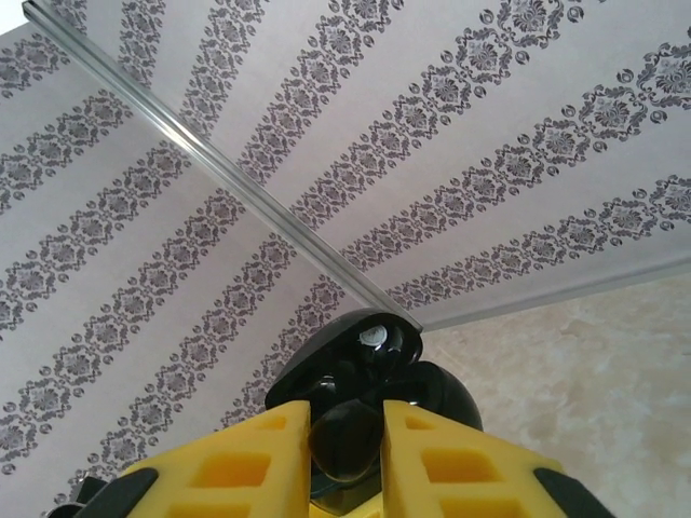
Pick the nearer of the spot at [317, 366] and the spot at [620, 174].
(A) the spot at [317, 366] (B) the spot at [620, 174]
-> (A) the spot at [317, 366]
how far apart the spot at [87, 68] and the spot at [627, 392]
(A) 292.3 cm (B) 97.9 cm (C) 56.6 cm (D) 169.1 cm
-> (B) 97.9 cm
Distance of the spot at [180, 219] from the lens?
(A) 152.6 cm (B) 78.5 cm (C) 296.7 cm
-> (B) 78.5 cm
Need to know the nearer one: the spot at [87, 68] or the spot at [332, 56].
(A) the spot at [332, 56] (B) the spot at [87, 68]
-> (A) the spot at [332, 56]
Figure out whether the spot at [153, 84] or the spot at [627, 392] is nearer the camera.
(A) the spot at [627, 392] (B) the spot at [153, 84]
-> (A) the spot at [627, 392]
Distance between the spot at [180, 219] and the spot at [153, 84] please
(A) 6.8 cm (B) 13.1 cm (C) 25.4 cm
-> (C) 25.4 cm
